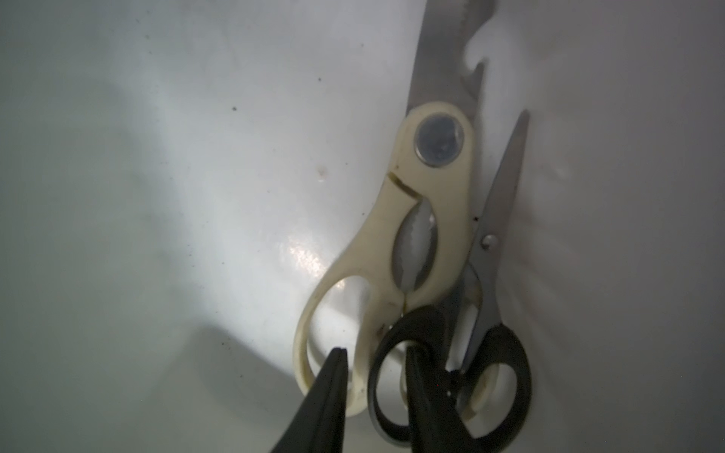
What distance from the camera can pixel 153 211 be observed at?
0.106m

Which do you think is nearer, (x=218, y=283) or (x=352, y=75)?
(x=352, y=75)

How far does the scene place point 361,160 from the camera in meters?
0.100

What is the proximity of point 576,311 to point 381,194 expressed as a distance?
9.8cm

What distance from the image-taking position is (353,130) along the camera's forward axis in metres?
0.097

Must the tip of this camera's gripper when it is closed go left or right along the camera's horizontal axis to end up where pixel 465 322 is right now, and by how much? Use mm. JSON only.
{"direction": "right", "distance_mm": 42}

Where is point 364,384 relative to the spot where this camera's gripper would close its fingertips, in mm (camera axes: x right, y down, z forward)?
(0, 9, 7)

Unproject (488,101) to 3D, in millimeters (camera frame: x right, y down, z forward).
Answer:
(45, -41, 92)

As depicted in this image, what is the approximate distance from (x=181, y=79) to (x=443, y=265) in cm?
11.8

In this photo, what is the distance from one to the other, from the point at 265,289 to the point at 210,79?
0.265 feet

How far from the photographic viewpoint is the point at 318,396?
0.072m

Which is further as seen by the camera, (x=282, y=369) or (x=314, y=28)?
(x=282, y=369)

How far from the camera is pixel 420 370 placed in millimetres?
81

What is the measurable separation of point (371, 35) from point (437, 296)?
0.303 ft

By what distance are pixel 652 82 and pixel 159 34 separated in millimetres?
175

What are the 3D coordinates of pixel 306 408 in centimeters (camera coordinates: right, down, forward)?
(-1.5, 4.7, 6.9)

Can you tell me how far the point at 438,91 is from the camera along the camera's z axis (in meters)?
0.089

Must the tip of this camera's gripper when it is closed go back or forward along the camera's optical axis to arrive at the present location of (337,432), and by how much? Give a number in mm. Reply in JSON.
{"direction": "back", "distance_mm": 26}

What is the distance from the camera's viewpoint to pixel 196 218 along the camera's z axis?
10.6 centimetres

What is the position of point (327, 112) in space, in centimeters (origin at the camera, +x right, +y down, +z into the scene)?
(-1.3, -3.9, 9.6)

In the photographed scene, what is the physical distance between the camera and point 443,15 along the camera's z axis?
85 millimetres

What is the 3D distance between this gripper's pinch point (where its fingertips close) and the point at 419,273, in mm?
40

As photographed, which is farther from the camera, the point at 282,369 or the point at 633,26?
the point at 282,369

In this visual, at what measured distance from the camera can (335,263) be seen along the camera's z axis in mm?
99
